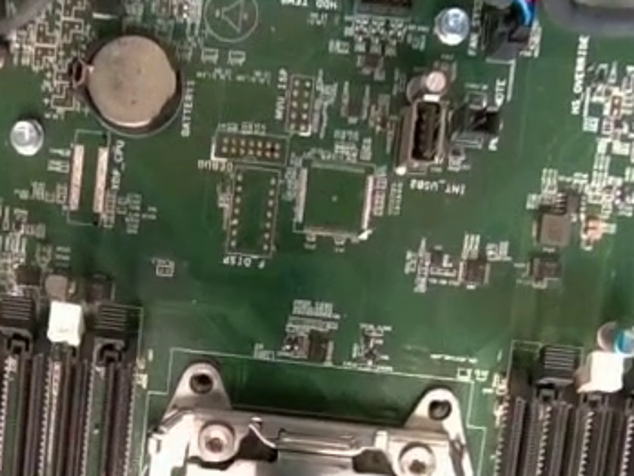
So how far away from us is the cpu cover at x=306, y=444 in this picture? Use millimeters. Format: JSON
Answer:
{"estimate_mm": 161}
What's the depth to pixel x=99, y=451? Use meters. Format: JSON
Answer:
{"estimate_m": 0.160}
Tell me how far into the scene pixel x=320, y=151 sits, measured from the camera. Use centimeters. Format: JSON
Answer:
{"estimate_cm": 16.9}
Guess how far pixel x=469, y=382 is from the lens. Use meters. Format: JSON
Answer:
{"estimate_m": 0.170}
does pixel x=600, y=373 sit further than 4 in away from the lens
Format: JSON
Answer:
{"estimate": true}
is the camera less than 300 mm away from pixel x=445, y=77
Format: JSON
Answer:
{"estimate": true}
